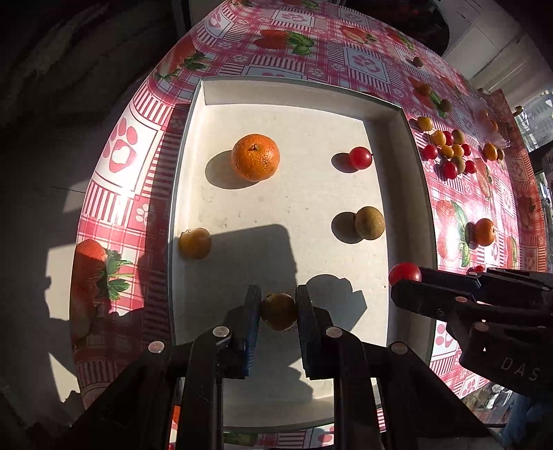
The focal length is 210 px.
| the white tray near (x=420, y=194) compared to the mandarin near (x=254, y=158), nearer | mandarin |
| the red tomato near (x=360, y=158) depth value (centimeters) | 17.1 |
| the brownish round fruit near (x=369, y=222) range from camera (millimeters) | 156 |
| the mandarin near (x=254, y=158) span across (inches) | 1.4 |
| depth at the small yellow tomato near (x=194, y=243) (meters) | 0.139 |
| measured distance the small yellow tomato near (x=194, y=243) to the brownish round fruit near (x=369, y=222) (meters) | 0.131 |
